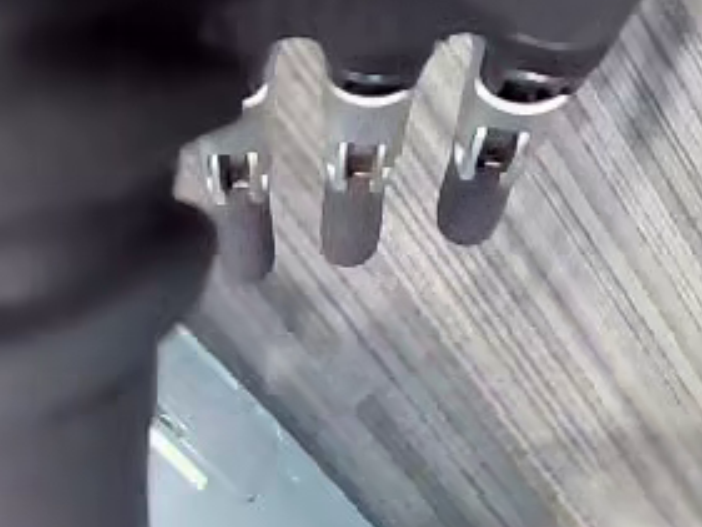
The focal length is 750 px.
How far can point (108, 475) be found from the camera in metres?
0.079

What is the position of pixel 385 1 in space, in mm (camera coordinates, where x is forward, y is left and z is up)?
(66, -3, 22)

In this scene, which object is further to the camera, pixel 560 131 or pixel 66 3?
pixel 560 131

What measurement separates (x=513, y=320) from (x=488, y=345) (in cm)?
2.5

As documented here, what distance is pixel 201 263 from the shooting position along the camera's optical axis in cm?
6.3

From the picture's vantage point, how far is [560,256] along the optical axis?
0.493m

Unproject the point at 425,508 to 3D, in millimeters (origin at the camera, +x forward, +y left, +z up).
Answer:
(571, -58, -191)

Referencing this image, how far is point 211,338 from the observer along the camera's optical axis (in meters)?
0.549

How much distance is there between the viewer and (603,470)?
0.536m

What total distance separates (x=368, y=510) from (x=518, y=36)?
0.551m

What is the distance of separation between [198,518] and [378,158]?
0.324 meters

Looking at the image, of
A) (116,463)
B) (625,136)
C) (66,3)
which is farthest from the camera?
(625,136)

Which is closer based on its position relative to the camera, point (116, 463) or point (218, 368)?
point (116, 463)

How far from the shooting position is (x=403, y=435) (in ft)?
1.812

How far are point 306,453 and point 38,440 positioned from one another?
20.32 inches

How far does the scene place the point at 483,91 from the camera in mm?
112

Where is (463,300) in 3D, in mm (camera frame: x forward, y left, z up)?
(511, -76, -26)

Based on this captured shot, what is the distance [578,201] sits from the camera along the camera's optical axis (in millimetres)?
480

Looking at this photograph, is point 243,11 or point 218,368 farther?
point 218,368

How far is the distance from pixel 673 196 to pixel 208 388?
1.050ft

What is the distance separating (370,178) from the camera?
0.500 ft

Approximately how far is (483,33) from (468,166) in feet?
0.241

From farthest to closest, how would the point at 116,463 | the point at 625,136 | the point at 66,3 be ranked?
the point at 625,136 > the point at 116,463 > the point at 66,3
